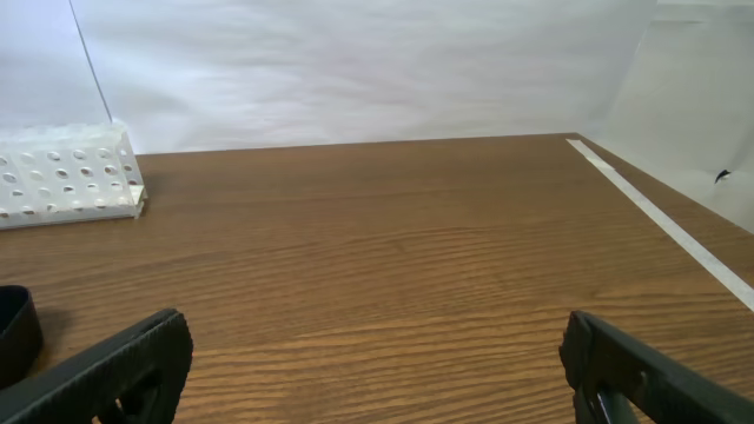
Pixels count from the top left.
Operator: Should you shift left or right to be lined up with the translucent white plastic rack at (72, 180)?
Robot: Left
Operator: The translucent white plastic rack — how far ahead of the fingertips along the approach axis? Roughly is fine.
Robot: 10in
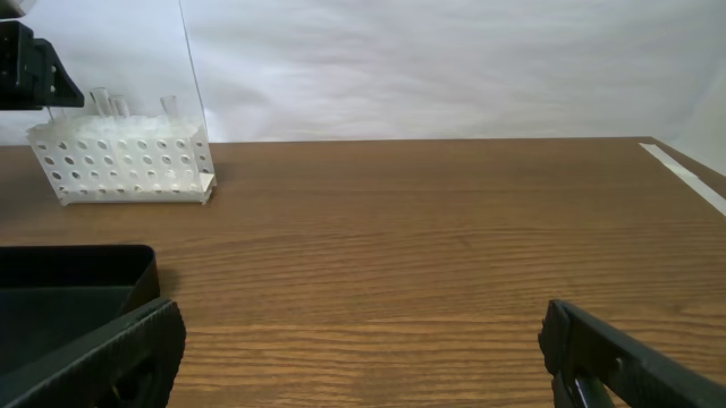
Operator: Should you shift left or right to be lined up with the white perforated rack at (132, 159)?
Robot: Left
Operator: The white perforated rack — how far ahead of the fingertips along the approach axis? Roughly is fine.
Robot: 12in
